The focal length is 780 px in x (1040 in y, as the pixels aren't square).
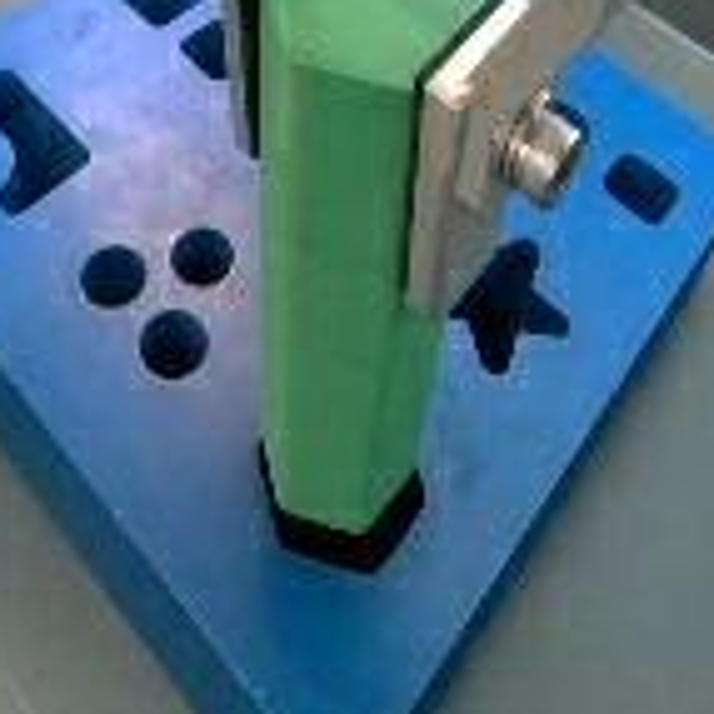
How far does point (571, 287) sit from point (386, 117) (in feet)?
0.453

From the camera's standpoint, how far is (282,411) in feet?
0.541

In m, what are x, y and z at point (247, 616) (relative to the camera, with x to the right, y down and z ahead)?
(-0.025, 0.045, 0.177)

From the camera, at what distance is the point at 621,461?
0.276 m

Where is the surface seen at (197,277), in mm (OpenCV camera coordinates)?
(-51, -19, 245)

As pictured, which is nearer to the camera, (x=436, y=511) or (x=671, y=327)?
(x=436, y=511)

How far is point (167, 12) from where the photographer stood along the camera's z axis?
1.007 ft

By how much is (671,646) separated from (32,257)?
0.694 feet

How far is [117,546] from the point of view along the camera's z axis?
19.6 cm

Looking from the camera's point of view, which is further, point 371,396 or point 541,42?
point 371,396

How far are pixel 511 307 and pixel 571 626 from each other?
0.077 meters

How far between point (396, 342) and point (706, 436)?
18.3cm

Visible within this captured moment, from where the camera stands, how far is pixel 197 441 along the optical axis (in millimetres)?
198

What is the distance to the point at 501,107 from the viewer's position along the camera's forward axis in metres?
0.110

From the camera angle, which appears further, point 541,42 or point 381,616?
point 381,616

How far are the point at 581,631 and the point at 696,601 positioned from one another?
41mm

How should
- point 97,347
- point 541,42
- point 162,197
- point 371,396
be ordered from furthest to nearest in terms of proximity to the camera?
point 162,197 → point 97,347 → point 371,396 → point 541,42

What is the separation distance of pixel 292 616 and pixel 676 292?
0.146 m

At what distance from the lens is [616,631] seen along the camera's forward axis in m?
0.245

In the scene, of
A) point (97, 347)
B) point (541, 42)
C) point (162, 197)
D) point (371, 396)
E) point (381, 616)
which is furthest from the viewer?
point (162, 197)

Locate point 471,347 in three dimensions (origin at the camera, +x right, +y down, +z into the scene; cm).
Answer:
(3.3, -0.2, 22.5)

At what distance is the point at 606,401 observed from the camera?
0.223 m

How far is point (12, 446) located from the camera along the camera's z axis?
0.767ft
